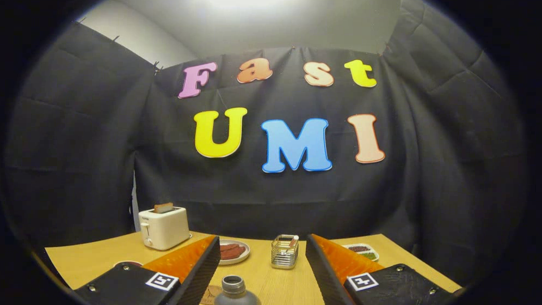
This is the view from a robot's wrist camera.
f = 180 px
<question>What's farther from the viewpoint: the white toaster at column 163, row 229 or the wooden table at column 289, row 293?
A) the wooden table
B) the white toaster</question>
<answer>B</answer>
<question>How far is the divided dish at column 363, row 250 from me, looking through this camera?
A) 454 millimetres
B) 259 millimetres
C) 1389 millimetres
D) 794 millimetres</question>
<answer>A</answer>
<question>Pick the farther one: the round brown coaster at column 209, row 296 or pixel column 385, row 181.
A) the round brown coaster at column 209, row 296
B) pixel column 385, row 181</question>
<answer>B</answer>
